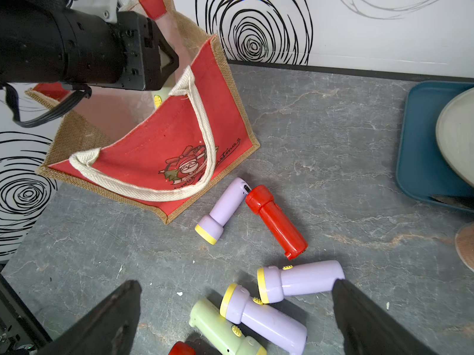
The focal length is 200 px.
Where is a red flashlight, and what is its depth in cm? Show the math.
Location: (259, 198)
Edges: (268, 227), (285, 215)
Size in the image = sqrt((285 - 268)**2 + (227 - 215)**2) = 21 px
Real size ~ 3.5 cm
Distance from the camera = focal length * real size / size in the image = 200 * 3.5 / 21 = 33.3 cm
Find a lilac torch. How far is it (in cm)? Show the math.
Location: (311, 277)
Edges: (258, 286), (343, 272)
Size in the image = sqrt((343 - 258)**2 + (286 - 272)**2) = 86 px
Real size ~ 12.1 cm
Distance from the camera = focal length * real size / size in the image = 200 * 12.1 / 86 = 28.1 cm
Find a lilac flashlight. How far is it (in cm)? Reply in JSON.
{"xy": [242, 308], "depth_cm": 28.6}
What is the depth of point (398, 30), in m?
0.37
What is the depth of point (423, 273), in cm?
27.5
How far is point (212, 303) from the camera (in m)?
0.34
